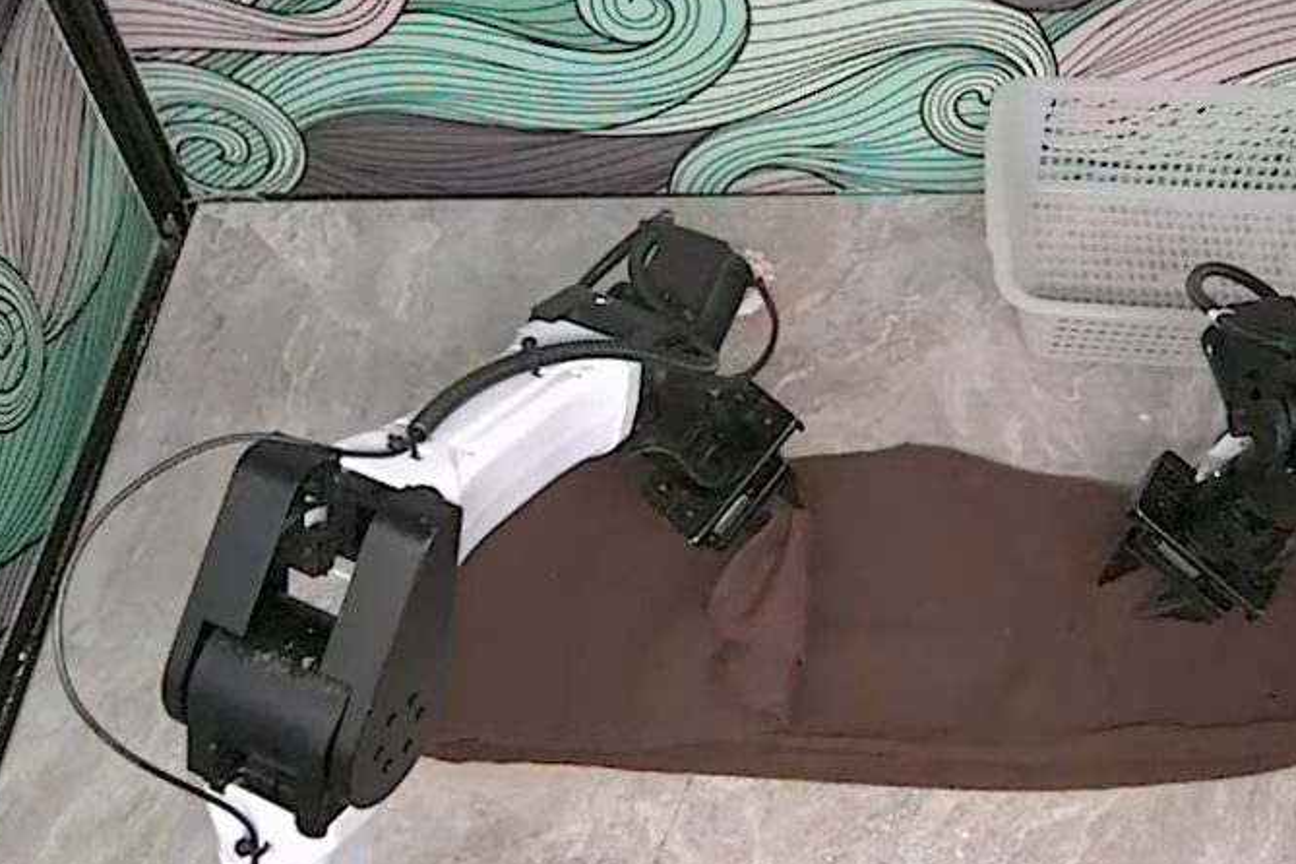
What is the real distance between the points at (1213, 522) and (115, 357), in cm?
89.8
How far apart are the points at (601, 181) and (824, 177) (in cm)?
20.2
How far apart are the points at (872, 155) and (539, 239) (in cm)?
30.2
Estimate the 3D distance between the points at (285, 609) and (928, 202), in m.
0.805
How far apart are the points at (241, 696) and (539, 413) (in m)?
0.173
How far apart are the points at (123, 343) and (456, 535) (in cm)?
80.2
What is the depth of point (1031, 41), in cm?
118.8
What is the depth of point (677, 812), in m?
0.891
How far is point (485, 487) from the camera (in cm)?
60.0
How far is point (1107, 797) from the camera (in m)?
0.903
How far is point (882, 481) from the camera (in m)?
1.051
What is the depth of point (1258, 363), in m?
0.825
